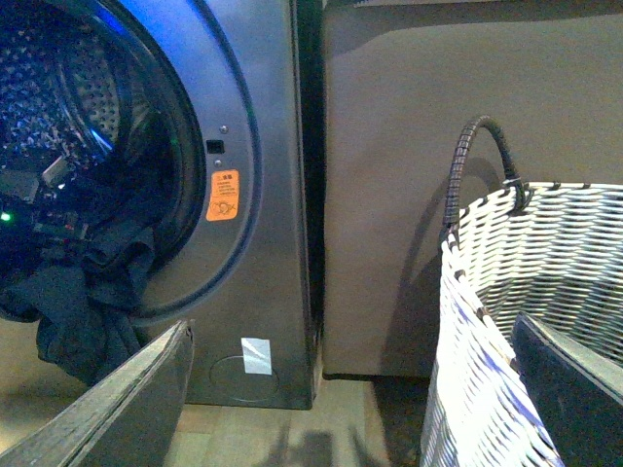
**Question:** Of the spot at 273,415 and the spot at 208,105, which has the smaller depth?
**Answer:** The spot at 208,105, by the look of it.

**Question:** Of the spot at 105,415 and the spot at 595,162, which has the smaller depth?
**Answer:** The spot at 105,415, by the look of it.

**Question:** Of the spot at 172,143 and the spot at 571,335, which has the smaller depth?
**Answer:** The spot at 172,143, by the look of it.

**Question:** If I'm looking through this camera, how far away is the spot at 255,197?
**Answer:** The spot at 255,197 sits about 0.440 meters away.

**Question:** Can you measure the spot at 273,415 to the spot at 105,415?
**Answer:** Somewhere around 0.641 meters.

